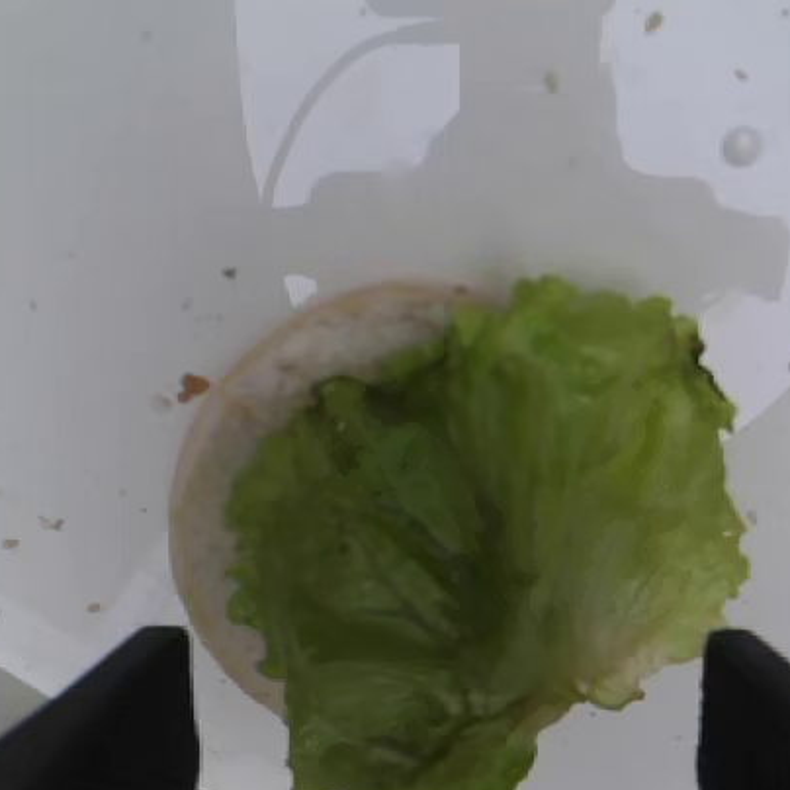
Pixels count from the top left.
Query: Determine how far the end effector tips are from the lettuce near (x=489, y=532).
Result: about 3 centimetres
